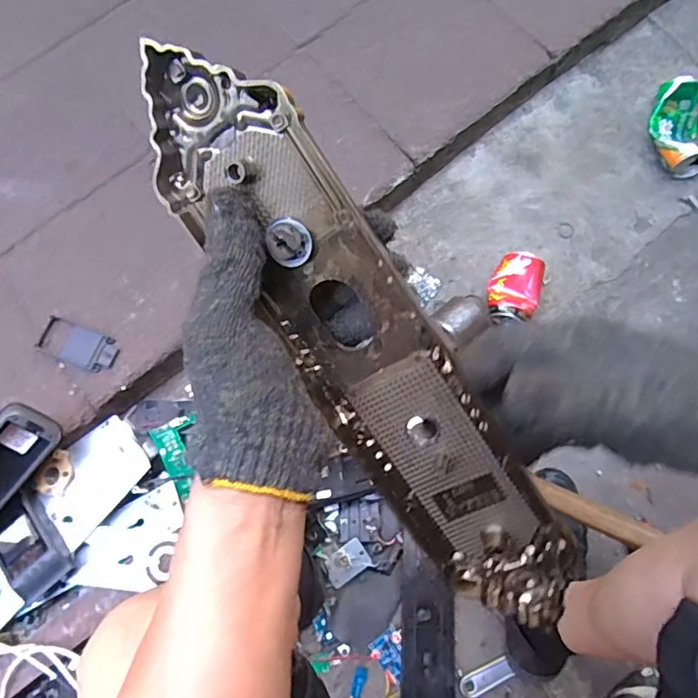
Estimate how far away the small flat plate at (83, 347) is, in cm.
79.0
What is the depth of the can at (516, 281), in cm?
81.9
